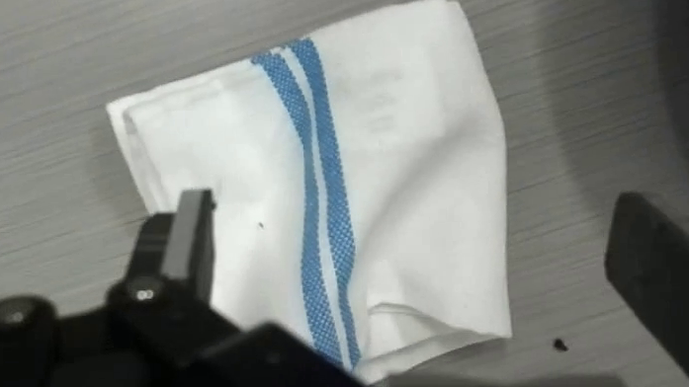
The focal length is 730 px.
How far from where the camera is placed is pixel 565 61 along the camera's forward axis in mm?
340

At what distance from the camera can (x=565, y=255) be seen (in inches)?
13.94

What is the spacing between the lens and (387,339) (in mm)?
356

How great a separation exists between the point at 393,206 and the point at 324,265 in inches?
1.66

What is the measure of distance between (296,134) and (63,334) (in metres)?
0.230

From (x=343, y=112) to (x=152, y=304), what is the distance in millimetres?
230

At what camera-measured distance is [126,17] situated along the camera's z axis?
1.055 feet

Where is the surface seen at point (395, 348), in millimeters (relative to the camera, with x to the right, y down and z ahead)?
(24, 74, 357)

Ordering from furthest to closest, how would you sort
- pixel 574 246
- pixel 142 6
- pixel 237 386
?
pixel 574 246, pixel 142 6, pixel 237 386

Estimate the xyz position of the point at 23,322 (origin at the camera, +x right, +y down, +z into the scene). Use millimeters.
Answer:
(-46, 18, 101)

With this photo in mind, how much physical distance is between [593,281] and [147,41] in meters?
0.236

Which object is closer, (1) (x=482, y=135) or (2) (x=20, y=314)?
(2) (x=20, y=314)

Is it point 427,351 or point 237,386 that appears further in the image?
point 427,351

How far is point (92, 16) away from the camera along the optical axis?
0.321 meters

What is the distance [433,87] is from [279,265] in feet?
0.354

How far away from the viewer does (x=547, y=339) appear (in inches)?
14.18

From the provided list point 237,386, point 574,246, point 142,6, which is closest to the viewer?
point 237,386

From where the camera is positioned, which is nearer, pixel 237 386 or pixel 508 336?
pixel 237 386

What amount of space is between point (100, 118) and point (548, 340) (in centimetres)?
23.5

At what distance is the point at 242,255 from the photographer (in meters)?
0.333

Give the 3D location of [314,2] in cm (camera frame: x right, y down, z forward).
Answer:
(-1.4, -8.8, 32.7)

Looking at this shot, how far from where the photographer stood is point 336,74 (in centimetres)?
32.8

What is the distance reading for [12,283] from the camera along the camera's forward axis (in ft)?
1.116
